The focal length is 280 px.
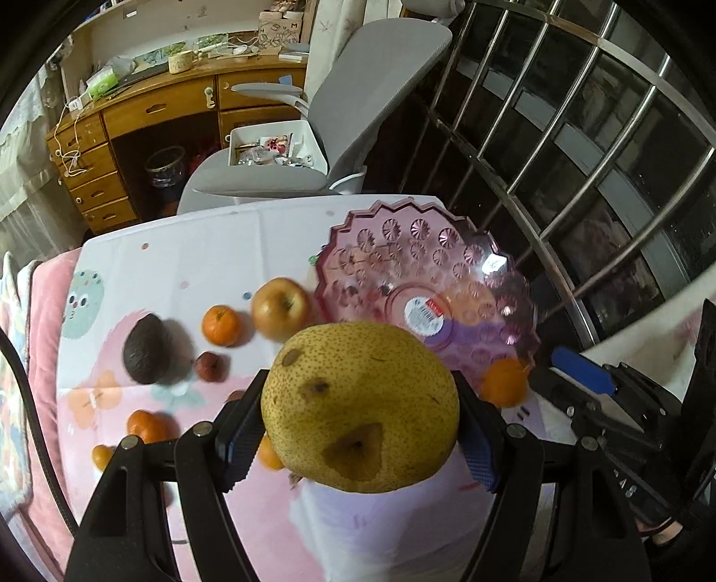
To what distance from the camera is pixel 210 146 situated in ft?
3.783

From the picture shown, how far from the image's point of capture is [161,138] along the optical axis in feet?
3.313

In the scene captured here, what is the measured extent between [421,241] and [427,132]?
48.7 centimetres

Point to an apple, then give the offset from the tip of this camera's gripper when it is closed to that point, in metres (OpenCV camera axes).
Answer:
[279,306], offset (-0.073, -0.032, 0.127)

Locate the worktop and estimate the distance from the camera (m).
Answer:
(187, 250), 0.329 m

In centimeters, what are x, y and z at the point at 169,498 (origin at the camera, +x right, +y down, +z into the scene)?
(-19.7, 20.7, 18.4)

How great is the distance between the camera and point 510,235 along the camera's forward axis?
1.551 ft

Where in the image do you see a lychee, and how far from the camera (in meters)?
(210,366), 0.246 meters

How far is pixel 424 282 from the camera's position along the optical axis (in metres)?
0.372

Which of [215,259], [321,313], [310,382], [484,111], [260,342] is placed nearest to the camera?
[310,382]

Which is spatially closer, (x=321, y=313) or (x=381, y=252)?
(x=321, y=313)

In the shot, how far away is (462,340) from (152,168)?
1.561 metres

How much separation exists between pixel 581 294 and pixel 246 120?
3.777ft

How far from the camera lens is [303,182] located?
42.2cm

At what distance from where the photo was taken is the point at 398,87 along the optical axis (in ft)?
1.143

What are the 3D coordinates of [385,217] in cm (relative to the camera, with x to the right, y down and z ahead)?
(3.7, -11.1, 34.3)

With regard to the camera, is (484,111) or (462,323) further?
(484,111)

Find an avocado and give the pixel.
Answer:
(145,348)

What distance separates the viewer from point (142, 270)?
0.985 ft

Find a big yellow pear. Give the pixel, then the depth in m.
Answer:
[360, 405], 0.071 m

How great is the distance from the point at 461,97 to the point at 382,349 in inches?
27.47

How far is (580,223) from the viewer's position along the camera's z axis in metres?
0.341

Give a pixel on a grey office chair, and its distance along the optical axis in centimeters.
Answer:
[358,89], 46.8 centimeters
